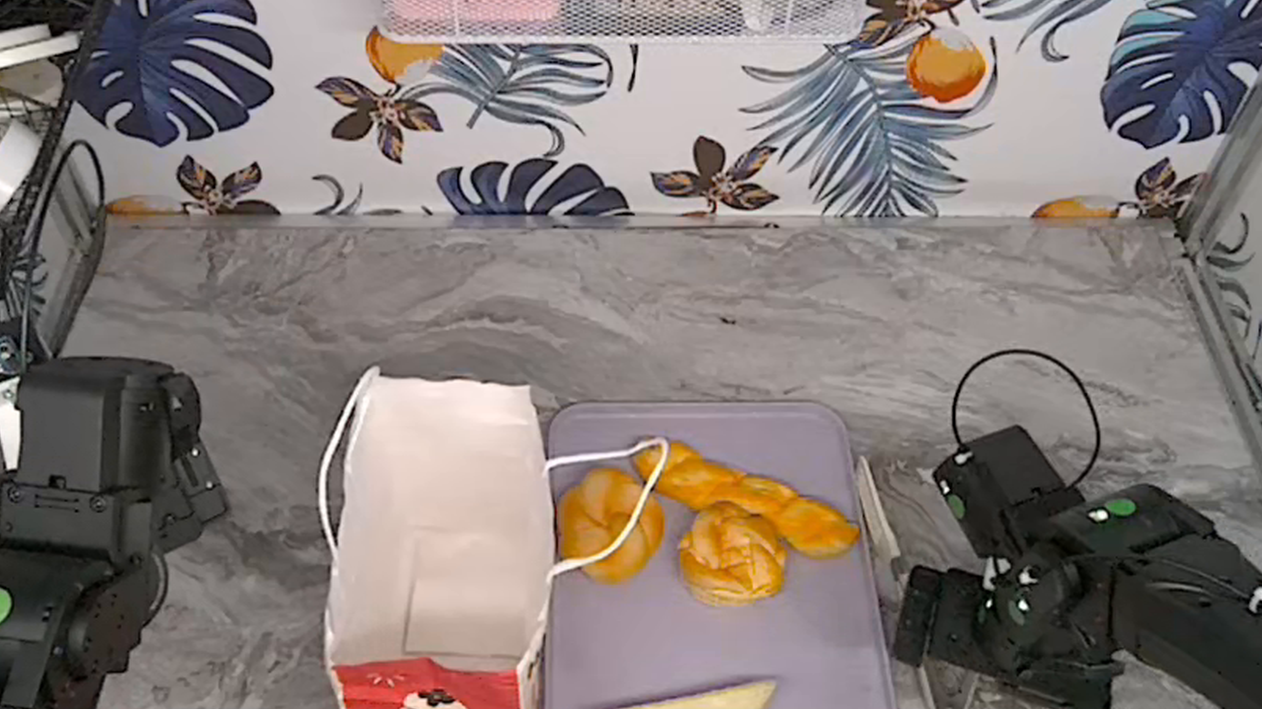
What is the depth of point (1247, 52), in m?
1.099
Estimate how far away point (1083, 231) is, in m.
1.238
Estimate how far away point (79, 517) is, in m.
0.508
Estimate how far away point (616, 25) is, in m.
0.929
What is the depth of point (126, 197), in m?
1.250
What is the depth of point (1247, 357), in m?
1.187
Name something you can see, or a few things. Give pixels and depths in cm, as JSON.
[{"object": "white red paper bag", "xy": [436, 513], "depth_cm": 91.5}, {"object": "braided golden bread", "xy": [730, 555], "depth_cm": 94.4}, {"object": "round golden bread roll", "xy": [612, 528], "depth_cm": 97.3}]
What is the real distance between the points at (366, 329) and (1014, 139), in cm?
67.5
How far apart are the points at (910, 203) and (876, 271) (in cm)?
11.4
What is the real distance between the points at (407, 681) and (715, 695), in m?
0.285
